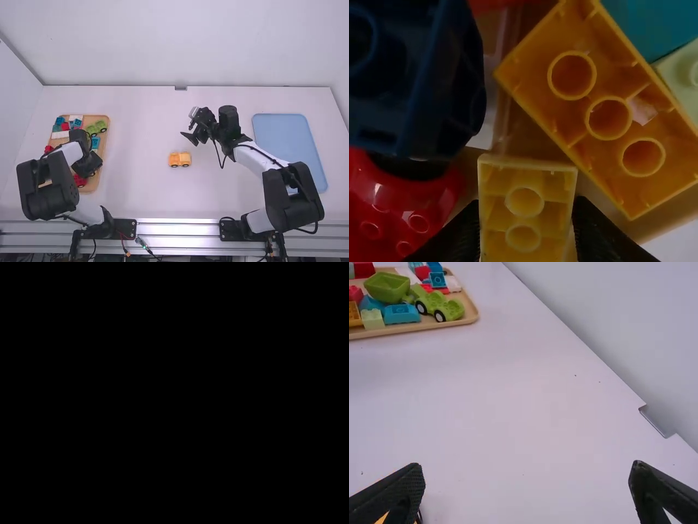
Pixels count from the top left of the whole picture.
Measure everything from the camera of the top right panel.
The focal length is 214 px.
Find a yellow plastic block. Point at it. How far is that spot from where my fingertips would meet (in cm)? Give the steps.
Where the fingertips would meet: pixel (529, 210), depth ≈ 9.5 cm
Yellow plastic block: pixel (527, 218), depth ≈ 7.8 cm
Ahead = object depth - fingertip depth = 7.8 - 9.5 = -1.7 cm
Right of the fingertips ≈ -0.1 cm
Down from the fingertips ≈ -0.3 cm
Distance = sqrt(ahead^2 + right^2 + down^2) = sqrt((-1.7)^2 + (-0.1)^2 + (-0.3)^2) = 1.7 cm
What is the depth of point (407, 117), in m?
0.038
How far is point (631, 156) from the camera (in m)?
0.069
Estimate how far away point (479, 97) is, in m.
0.060
